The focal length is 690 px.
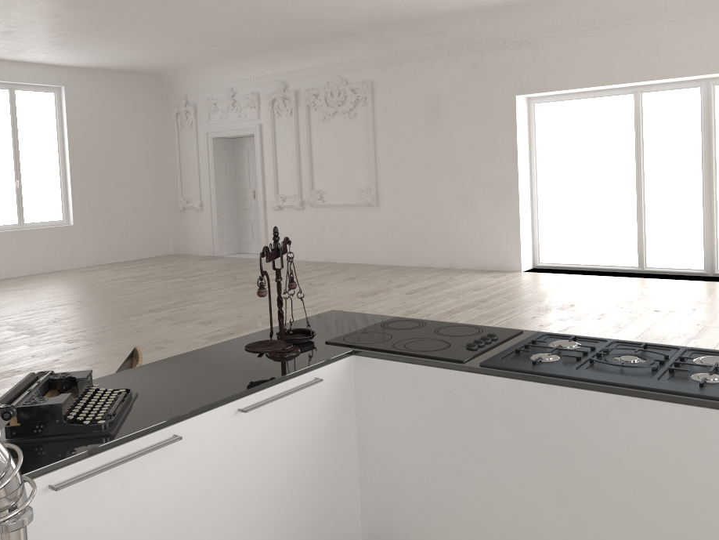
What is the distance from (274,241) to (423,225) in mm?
8694

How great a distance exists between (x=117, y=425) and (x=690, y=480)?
5.26ft

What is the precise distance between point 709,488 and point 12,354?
634cm

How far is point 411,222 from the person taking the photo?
37.1 feet

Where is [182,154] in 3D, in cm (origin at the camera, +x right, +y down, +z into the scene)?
(-373, -243, 1453)

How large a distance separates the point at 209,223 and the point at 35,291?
420 centimetres

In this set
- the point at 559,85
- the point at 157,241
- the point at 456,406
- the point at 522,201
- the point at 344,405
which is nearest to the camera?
the point at 456,406

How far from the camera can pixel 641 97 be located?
30.4 feet

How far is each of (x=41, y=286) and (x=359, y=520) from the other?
9.80m

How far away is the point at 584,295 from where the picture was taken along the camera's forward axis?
26.8 ft

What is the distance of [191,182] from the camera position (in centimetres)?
1447

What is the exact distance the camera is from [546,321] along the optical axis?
22.8 ft

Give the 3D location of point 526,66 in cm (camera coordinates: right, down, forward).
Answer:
(241, -293, 972)

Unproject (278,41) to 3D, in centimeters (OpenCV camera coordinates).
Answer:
(-135, -380, 1126)

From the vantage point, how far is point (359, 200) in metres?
11.9

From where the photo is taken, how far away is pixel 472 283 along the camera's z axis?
944cm

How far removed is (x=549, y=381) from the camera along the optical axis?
7.23ft

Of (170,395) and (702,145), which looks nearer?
(170,395)

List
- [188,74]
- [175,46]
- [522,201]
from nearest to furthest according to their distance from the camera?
[522,201], [175,46], [188,74]

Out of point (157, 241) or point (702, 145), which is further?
point (157, 241)

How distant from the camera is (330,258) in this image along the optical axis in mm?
12456

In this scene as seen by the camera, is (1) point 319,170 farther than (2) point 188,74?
No

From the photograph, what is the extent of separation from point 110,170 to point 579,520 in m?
13.2
